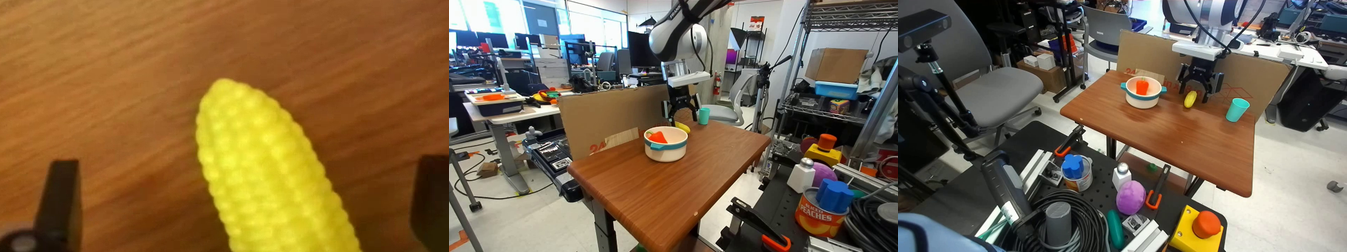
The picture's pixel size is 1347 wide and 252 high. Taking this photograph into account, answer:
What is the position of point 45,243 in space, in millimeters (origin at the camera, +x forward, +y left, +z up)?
(112, 34, -22)

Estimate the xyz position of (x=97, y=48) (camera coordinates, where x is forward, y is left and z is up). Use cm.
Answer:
(19.2, 4.0, 2.5)

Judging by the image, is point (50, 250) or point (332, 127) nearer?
point (50, 250)

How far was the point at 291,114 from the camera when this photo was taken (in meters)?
0.194

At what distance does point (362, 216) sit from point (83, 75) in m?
0.098

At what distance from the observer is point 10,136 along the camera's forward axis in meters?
0.197

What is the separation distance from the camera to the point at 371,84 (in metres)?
0.191

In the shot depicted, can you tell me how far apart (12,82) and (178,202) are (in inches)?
2.64

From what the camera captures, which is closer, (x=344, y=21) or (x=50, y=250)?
(x=50, y=250)

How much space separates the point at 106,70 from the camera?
7.60 inches

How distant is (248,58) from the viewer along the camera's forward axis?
0.627ft

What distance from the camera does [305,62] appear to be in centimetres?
19.1

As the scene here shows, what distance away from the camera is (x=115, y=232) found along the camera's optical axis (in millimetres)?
201

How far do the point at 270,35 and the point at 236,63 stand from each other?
0.043ft

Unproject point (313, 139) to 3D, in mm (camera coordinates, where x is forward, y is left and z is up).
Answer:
(195, -27, -4)

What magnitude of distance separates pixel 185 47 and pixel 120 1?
0.025 meters

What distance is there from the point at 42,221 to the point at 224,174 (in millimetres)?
60

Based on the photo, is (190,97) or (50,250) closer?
(50,250)

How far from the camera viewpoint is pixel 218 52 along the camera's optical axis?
0.191 m

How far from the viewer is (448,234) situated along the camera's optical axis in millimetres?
153
